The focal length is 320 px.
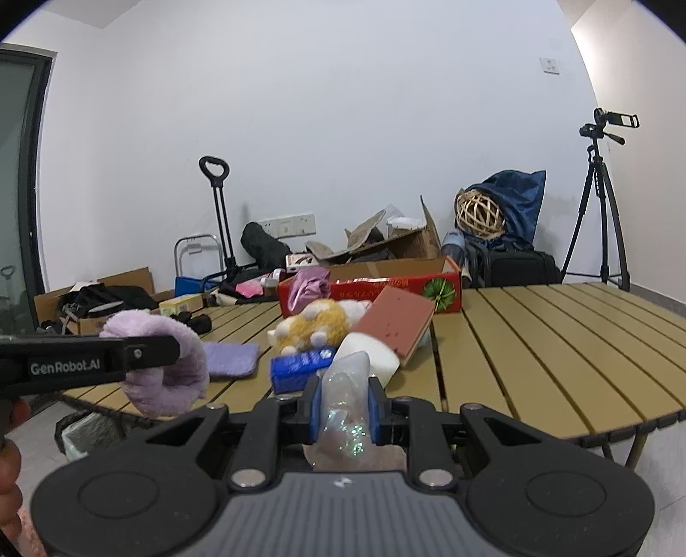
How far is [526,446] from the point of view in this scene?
6.1 cm

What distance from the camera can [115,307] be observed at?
0.544m

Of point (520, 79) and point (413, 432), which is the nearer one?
point (413, 432)

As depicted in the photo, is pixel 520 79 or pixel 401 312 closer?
pixel 401 312

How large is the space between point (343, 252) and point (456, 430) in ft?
2.743

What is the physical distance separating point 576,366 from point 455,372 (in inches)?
5.65

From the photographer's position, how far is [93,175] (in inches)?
58.59

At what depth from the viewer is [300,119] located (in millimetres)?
1225

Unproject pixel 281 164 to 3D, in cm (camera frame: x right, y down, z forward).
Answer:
(-28.2, -64.4, 129.6)

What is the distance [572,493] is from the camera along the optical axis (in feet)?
0.136

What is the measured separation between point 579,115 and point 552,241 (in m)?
0.646

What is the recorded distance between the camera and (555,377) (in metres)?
0.270

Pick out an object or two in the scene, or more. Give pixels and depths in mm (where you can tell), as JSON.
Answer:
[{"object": "pale plastic bag", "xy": [85, 428], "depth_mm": 536}, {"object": "crumpled clear plastic wrapper", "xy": [344, 411]}, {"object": "small blue packet", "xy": [302, 363], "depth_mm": 331}]

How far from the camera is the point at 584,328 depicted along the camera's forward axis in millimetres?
371

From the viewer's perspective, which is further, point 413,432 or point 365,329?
point 365,329

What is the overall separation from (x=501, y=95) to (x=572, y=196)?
0.537 m

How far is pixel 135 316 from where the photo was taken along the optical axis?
0.557ft

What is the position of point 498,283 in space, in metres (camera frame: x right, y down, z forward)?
(0.445, -0.075, 0.843)
